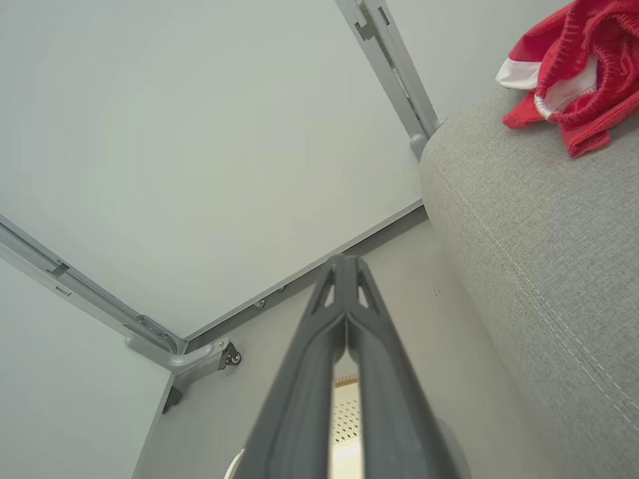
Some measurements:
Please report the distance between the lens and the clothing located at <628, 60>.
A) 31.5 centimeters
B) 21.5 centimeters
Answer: B) 21.5 centimeters
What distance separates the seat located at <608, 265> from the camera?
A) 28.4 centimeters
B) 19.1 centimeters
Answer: B) 19.1 centimeters
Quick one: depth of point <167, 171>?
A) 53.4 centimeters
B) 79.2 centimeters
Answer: B) 79.2 centimeters
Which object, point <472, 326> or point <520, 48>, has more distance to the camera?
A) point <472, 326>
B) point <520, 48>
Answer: A) point <472, 326>
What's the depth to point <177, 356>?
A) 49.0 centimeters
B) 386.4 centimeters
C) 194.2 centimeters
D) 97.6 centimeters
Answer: D) 97.6 centimeters
